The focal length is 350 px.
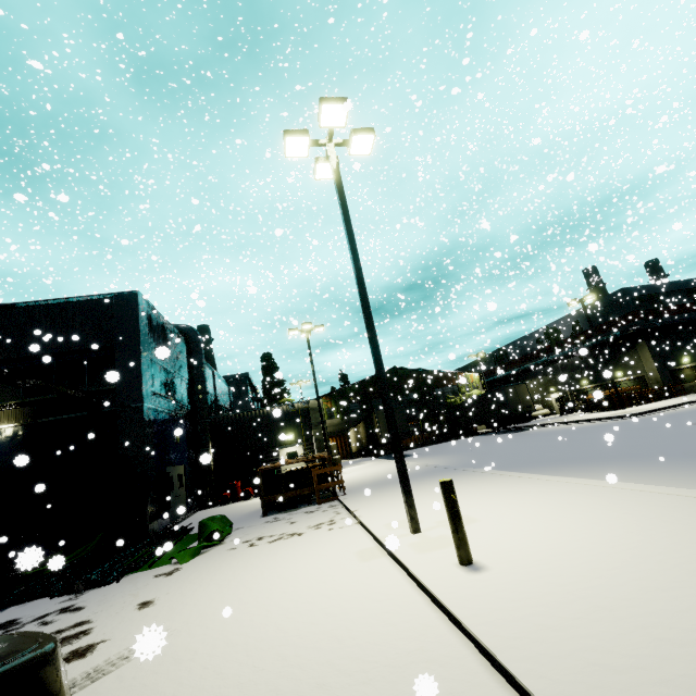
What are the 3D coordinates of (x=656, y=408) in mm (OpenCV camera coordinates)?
(20889, 4089, 23578)

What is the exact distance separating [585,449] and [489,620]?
45.7ft

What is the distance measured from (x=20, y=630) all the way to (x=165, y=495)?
8811mm

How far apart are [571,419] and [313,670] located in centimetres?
3261

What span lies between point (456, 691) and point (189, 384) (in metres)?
22.2

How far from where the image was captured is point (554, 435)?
22281 millimetres

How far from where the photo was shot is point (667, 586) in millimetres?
3527

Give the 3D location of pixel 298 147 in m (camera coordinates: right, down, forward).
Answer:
(-1.31, -5.33, 9.24)

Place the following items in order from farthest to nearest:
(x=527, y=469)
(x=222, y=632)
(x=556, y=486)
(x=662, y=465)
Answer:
1. (x=527, y=469)
2. (x=662, y=465)
3. (x=556, y=486)
4. (x=222, y=632)

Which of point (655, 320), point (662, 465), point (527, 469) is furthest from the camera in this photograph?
point (655, 320)

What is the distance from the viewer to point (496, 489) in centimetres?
930

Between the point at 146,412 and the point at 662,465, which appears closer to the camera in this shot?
the point at 662,465

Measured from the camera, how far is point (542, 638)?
3.13 m

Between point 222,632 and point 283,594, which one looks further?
point 283,594

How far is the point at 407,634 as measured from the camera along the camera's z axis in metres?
3.88

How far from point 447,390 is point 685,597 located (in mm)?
45109

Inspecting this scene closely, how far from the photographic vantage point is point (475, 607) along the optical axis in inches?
152

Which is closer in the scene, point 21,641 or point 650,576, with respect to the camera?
point 21,641

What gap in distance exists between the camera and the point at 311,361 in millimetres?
23391

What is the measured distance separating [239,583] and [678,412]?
26381 millimetres

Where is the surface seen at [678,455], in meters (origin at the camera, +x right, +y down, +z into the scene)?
(9.77, 3.17, 10.30)

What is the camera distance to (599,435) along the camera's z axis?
17953 millimetres

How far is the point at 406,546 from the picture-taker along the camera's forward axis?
6.29 meters
